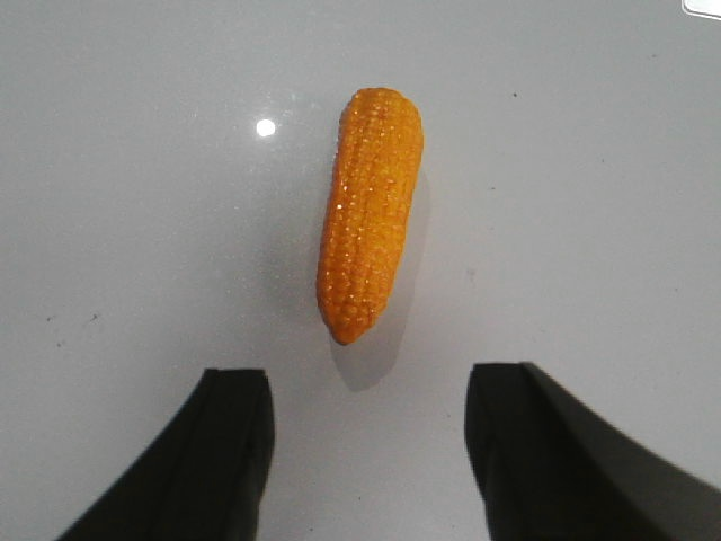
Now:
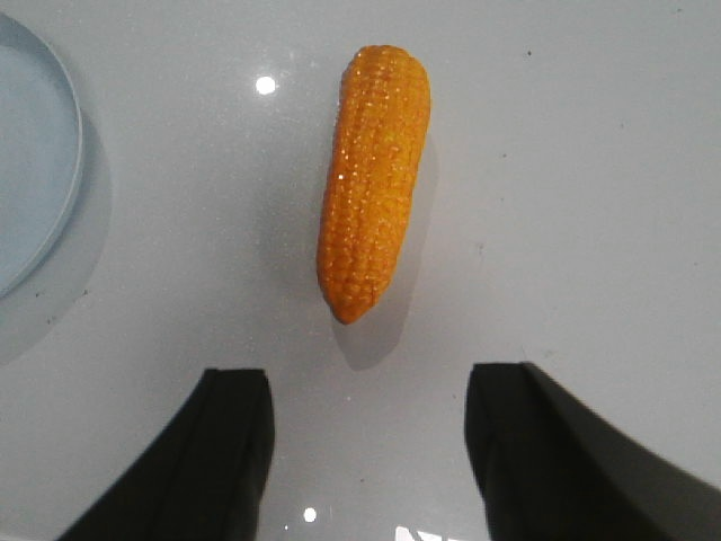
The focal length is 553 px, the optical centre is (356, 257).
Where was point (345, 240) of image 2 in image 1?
[343, 265]
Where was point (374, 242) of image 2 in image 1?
[371, 267]
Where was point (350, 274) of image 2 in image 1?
[348, 297]
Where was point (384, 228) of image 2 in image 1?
[380, 253]
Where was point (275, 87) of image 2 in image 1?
[277, 126]
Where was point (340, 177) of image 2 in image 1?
[339, 207]
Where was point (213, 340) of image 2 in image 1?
[216, 363]
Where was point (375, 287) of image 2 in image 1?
[372, 310]
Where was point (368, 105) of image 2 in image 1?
[365, 141]
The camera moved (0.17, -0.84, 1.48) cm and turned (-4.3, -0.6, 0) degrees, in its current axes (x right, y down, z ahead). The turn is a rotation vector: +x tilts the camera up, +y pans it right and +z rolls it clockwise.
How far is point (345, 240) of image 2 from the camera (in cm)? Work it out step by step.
Same point in image 1: (343, 265)
Lens distortion: small
Corrected for the turn = (343, 265) rotated by (4.3, 0.6, 0) degrees = (349, 223)
Shift in y = 223 - 240 = -17 px
Pixels from centre = 223 - 257 = -34 px
Depth = (focal length * move down - pixels from centre * move ahead) / shift = (553 * (-0.84) - (-34) * 1.48) / (-17) = (-464.52 - (-50.32)) / (-17) = -414.2 / (-17) = 24.4 cm
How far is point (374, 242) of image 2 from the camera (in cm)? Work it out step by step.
Same point in image 1: (371, 267)
Lens distortion: small
Corrected for the turn = (371, 267) rotated by (4.3, 0.6, 0) degrees = (377, 225)
Shift in y = 225 - 242 = -17 px
Pixels from centre = 225 - 257 = -32 px
Depth = (focal length * move down - pixels from centre * move ahead) / shift = (553 * (-0.84) - (-32) * 1.48) / (-17) = (-464.52 - (-47.36)) / (-17) = -417.16 / (-17) = 24.5 cm
